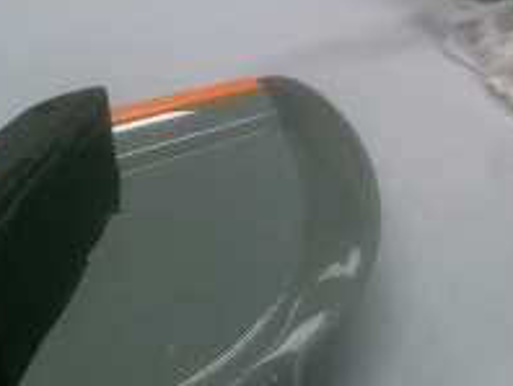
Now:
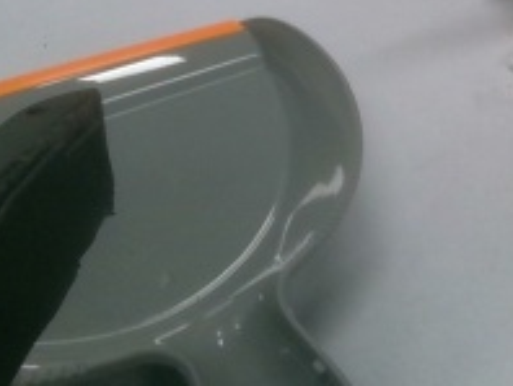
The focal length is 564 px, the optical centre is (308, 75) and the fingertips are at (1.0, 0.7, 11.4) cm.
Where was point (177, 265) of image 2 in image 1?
[184, 336]
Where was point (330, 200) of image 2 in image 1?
[346, 279]
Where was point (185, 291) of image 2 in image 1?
[193, 365]
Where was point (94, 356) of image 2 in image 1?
out of view
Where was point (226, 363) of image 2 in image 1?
out of view
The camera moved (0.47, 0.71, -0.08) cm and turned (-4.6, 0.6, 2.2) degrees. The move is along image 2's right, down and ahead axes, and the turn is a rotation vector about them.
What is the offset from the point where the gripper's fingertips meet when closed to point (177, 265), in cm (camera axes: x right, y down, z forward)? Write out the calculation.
Same point in image 1: (184, 336)
Lens distortion: small
Corrected for the turn = (184, 336) rotated by (4.6, -0.6, -2.2) degrees = (191, 288)
Parallax in y = 288 − 265 = 23 px
Pixels from centre = 288 − 75 = 213 px
Depth = (focal length × move down − pixels from centre × move ahead) / parallax = (564 × 0.71 − 213 × (-0.08)) / 23 = (400.44 − (-17.04)) / 23 = 417.48 / 23 = 18.2 cm
Right of the camera = (x − centre x) × depth / focal length = (177 − 308) × 18.2 / 564 = -4.2 cm
Down from the camera = (y − centre y) × depth / focal length = (265 − 75) × 18.2 / 564 = 6.1 cm
Offset = (right, down, depth) − fingertips = (-4.2, 6.1, 18.2) − (1.0, 0.7, 11.4) = (-5.2, 5.4, 6.8) cm
Would closing now pinch that exact spot? no
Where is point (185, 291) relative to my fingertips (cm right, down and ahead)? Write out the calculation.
Same point in image 1: (193, 365)
Lens distortion: small
Corrected for the turn = (193, 365) rotated by (4.6, -0.6, -2.2) degrees = (201, 315)
Parallax in y = 315 − 291 = 24 px
Pixels from centre = 315 − 75 = 240 px
Depth = (focal length × move down − pixels from centre × move ahead) / parallax = (564 × 0.71 − 240 × (-0.08)) / 24 = (400.44 − (-19.2)) / 24 = 419.64 / 24 = 17.5 cm
Right of the camera = (x − centre x) × depth / focal length = (185 − 308) × 17.5 / 564 = -3.8 cm
Down from the camera = (y − centre y) × depth / focal length = (291 − 75) × 17.5 / 564 = 6.7 cm
Offset = (right, down, depth) − fingertips = (-3.8, 6.7, 17.5) − (1.0, 0.7, 11.4) = (-4.8, 6.0, 6.1) cm
Would closing now pinch that exact spot? no
